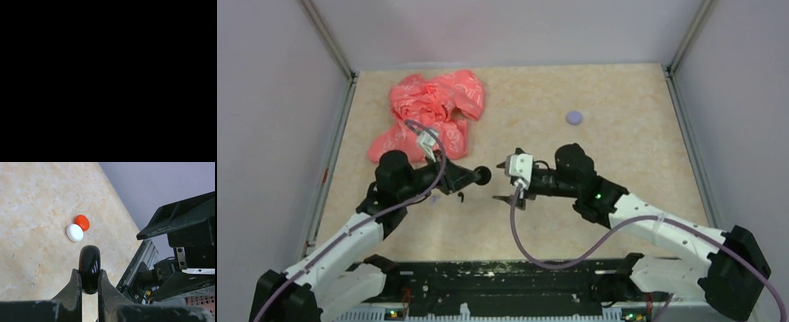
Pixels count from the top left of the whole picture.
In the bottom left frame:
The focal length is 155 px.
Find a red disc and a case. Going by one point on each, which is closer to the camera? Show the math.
Red disc: pixel (82, 222), depth ≈ 43.0 cm
Case: pixel (89, 262), depth ≈ 13.3 cm
Comparison: 13.3 < 43.0
Closer to the camera: case
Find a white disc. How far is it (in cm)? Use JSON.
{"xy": [75, 232], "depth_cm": 39.6}
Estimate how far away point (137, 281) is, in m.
0.545
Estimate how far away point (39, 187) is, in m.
0.390
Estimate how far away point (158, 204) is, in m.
0.700
